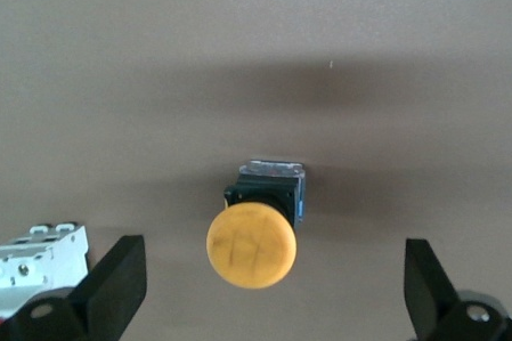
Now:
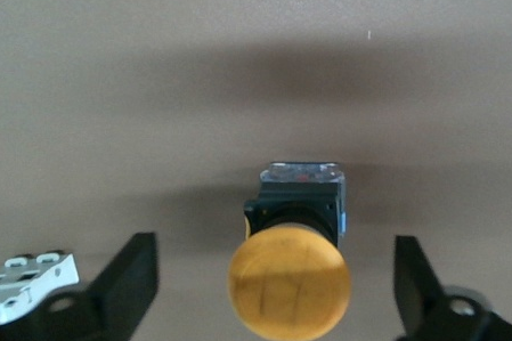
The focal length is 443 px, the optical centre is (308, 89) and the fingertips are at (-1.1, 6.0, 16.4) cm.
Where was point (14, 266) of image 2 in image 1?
[37, 232]
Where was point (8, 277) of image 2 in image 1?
[33, 240]
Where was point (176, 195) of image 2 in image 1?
[172, 182]
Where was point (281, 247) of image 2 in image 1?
[246, 216]
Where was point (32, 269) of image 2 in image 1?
[53, 235]
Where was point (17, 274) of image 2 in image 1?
[41, 238]
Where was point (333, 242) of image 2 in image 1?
[287, 218]
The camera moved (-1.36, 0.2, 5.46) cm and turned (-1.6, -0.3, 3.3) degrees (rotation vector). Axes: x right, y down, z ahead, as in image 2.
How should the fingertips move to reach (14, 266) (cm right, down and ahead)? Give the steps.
In image 1: (37, 232)
Lens distortion: small
Corrected for the turn = (37, 232) rotated by (1.6, 0.3, -3.3) degrees = (51, 233)
Disparity in x = 51 - 14 = 37 px
Pixels from centre = 51 - 308 = -257 px
Depth = (focal length * move right - pixels from centre * move ahead) / disparity = (443 * (-1.36) - (-257) * 5.46) / 37 = (-602.48 - (-1403.22)) / 37 = 800.74 / 37 = 21.6 cm
Right of the camera ~ -14.5 cm
Down from the camera ~ 8.7 cm
Offset = (right, down, depth) - fingertips = (-14.5, 8.7, 21.6) - (-1.1, 6.0, 16.4) = (-13.4, 2.7, 5.2) cm
Would closing now pinch that exact spot? no
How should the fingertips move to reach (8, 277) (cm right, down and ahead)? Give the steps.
In image 1: (33, 240)
Lens distortion: small
Corrected for the turn = (33, 240) rotated by (1.6, 0.3, -3.3) degrees = (47, 241)
Disparity in x = 47 - 8 = 39 px
Pixels from centre = 47 - 308 = -261 px
Depth = (focal length * move right - pixels from centre * move ahead) / disparity = (443 * (-1.36) - (-261) * 5.46) / 39 = (-602.48 - (-1425.06)) / 39 = 822.58 / 39 = 21.1 cm
Right of the camera ~ -14.5 cm
Down from the camera ~ 9.1 cm
Offset = (right, down, depth) - fingertips = (-14.5, 9.1, 21.1) - (-1.1, 6.0, 16.4) = (-13.4, 3.1, 4.7) cm
Would closing now pinch that exact spot? no
